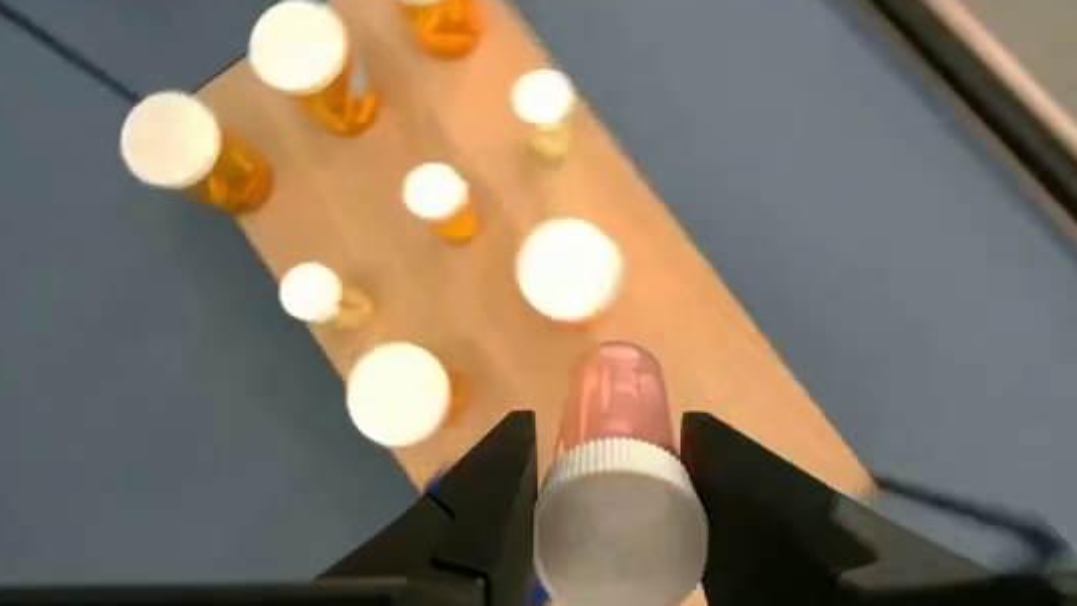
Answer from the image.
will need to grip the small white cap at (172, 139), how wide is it approximately 47 mm
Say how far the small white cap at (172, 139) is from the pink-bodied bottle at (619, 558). approximately 318 mm
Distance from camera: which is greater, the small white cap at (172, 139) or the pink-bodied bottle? the small white cap
